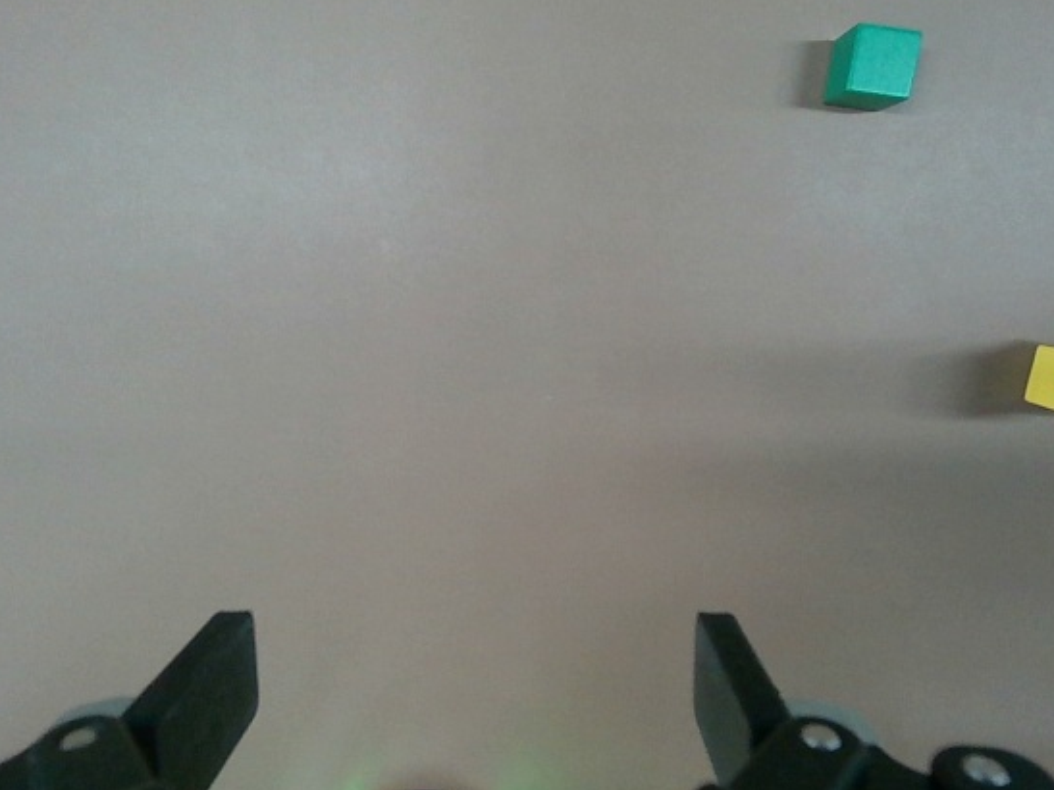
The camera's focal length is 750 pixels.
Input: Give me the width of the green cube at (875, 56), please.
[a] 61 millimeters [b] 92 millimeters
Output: a
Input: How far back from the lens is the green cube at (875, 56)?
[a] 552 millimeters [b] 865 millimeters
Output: a
